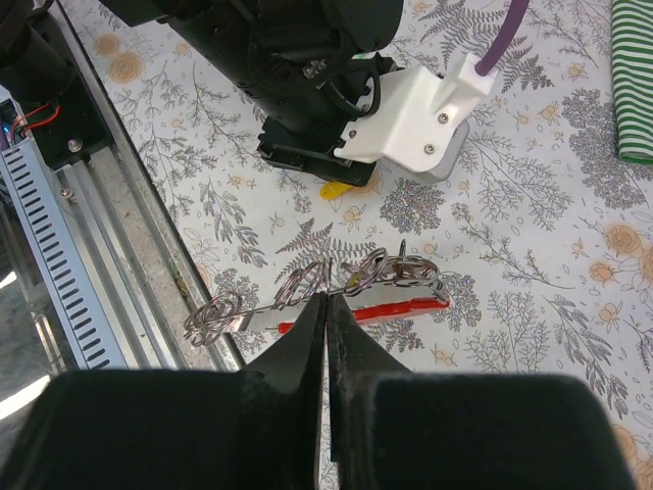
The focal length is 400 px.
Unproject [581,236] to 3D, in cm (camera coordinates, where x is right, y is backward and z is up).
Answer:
(23.4, -36.9, 1.2)

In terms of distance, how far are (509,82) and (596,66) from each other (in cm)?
9.2

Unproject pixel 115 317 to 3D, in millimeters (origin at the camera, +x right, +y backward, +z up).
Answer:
(-201, -372, -64)

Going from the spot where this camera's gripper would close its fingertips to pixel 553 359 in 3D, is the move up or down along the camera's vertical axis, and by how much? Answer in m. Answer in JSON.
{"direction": "down", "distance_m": 0.077}

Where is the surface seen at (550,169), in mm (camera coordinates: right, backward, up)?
(215, -386, 78)

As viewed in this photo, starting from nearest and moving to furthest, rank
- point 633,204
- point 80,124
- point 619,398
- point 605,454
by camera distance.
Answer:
point 605,454
point 619,398
point 633,204
point 80,124

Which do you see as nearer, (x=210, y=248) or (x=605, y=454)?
(x=605, y=454)

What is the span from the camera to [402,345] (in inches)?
13.92

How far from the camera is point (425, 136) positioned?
0.748 feet

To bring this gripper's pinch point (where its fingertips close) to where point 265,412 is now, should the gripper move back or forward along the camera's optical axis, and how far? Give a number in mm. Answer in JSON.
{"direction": "back", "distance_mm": 114}

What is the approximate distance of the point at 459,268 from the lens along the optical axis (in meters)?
0.37

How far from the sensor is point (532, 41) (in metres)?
0.42

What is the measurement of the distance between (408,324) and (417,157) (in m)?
0.18

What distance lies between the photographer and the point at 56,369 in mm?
363

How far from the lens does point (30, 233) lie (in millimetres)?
397

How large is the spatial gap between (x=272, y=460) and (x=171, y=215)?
389 millimetres

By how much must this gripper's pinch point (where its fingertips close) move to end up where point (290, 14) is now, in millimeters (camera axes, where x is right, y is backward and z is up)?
(-17, -29, 124)

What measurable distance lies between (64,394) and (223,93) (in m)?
0.44

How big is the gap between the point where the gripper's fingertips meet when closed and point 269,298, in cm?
22.9

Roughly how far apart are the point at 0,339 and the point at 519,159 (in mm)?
527

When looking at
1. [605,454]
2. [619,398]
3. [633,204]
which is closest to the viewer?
[605,454]

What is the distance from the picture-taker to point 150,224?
1.293 feet

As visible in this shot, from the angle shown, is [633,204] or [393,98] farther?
[633,204]

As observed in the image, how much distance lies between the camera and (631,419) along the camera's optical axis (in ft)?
1.08

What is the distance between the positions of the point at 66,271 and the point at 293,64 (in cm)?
31.5

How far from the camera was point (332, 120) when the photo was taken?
269 mm

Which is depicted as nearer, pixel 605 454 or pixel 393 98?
pixel 605 454
